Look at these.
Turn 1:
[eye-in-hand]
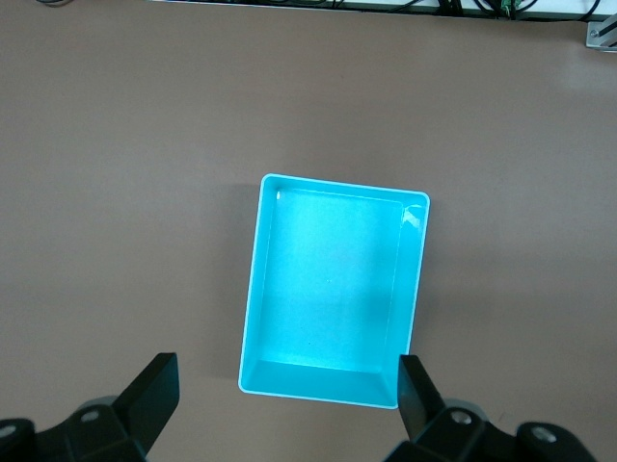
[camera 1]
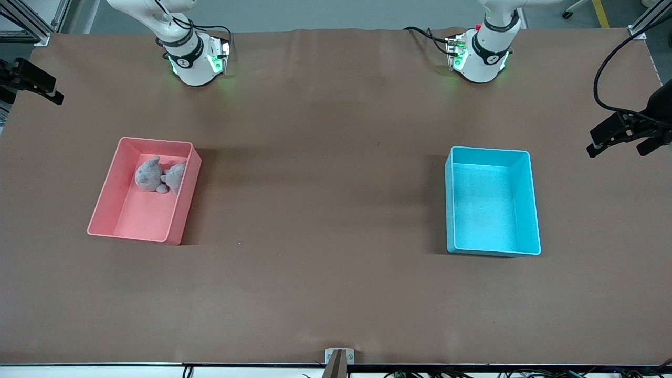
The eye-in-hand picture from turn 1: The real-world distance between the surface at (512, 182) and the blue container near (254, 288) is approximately 0.470 meters.
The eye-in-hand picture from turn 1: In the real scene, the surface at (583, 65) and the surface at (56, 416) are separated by 1.090 meters, point to point.
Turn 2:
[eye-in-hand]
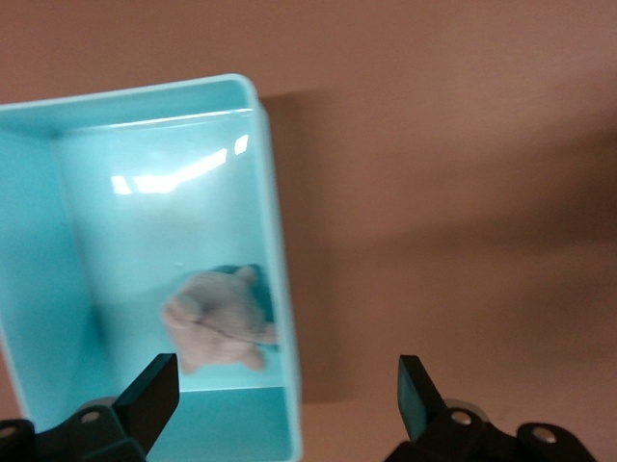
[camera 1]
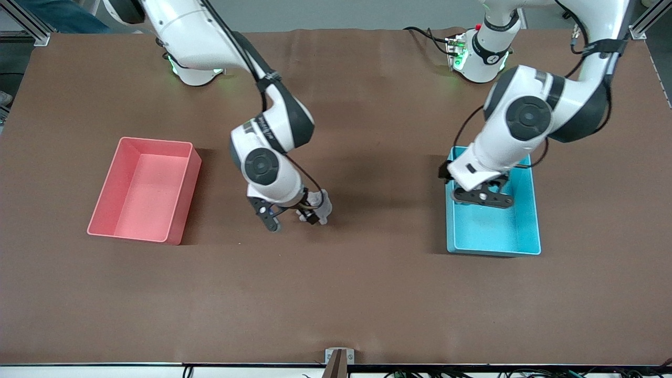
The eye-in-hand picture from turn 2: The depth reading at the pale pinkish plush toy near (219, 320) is 0.334 meters.
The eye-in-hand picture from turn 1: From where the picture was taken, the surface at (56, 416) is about 0.643 meters away.
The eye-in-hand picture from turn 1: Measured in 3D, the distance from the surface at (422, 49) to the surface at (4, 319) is 0.847 meters.
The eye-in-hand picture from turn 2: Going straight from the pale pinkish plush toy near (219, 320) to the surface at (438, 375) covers 0.246 meters.
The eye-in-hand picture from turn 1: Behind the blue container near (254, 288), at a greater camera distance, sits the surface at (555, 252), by 0.091 meters.
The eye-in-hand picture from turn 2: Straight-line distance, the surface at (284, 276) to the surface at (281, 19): 0.245 meters.
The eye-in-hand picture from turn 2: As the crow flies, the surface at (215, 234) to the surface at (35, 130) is 0.192 meters.
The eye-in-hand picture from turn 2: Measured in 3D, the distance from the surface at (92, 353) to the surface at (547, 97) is 0.529 meters.
